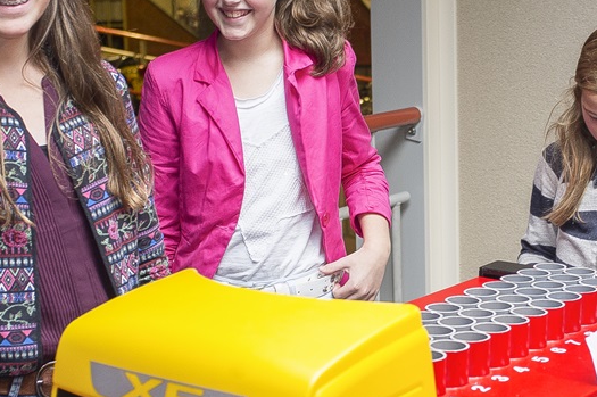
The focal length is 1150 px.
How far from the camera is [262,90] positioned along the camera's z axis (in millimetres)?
2238

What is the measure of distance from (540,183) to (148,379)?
1.49 meters

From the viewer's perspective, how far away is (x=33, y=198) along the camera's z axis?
1550 millimetres

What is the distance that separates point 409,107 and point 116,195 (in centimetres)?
228

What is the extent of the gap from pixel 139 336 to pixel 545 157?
58.4 inches

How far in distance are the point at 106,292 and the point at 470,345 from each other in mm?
513

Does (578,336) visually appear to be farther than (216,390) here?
Yes

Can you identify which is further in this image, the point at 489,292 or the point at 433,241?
the point at 433,241

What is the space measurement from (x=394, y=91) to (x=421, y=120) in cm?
15

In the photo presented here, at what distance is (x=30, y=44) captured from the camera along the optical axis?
1.67 metres

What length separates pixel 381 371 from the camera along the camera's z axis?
1.13 m

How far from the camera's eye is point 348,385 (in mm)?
1085

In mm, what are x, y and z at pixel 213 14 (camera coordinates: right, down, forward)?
(-155, -340, 2170)

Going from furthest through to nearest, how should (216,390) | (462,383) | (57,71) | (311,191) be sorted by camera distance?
(311,191)
(57,71)
(462,383)
(216,390)

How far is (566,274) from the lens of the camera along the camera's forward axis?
1.79 m

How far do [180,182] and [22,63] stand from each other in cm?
63

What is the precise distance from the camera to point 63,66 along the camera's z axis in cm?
166

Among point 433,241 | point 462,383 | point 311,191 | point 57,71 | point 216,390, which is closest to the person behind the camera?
point 216,390

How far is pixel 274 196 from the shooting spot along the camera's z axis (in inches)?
86.2

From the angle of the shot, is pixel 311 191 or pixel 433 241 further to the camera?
pixel 433 241

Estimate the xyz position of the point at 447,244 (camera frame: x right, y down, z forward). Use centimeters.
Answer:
(51, 15, 389)

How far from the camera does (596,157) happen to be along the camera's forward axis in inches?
92.9

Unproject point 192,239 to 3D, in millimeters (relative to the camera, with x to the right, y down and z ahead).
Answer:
(-197, 78, 2208)
